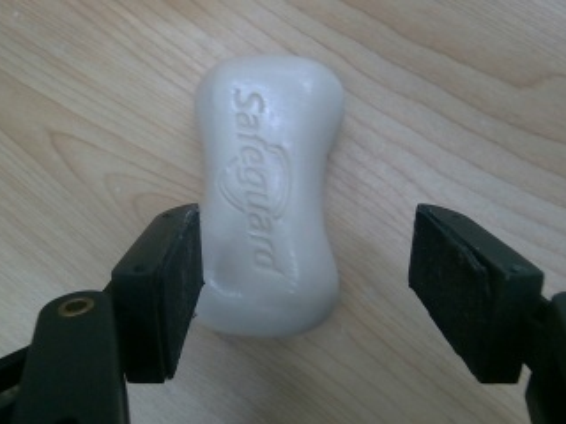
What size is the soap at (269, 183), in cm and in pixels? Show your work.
True size ≈ 8.9 cm
Edge pixels: (269, 57), (269, 336)
Size in the image = 336 − 57 = 279 px
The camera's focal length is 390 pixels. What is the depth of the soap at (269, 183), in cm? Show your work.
Distance from the camera = focal length × true size ÷ size in the image = 390 × 8.9 ÷ 279 = 12.4 cm
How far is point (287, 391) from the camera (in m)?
0.14
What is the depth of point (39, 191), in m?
0.15
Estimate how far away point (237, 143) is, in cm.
11.7
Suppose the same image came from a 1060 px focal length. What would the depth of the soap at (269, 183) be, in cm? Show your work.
Distance from the camera = focal length × true size ÷ size in the image = 1060 × 8.9 ÷ 279 = 33.8 cm
